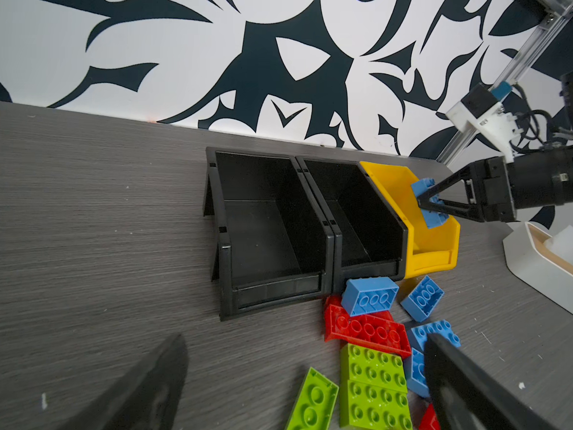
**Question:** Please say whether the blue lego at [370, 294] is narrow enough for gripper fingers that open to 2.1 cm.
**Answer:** no

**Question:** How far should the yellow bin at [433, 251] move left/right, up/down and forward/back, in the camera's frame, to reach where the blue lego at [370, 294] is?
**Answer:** 14.1 cm left, 2.6 cm down, 12.8 cm back

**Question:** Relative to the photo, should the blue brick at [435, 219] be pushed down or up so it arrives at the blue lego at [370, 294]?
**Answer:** down

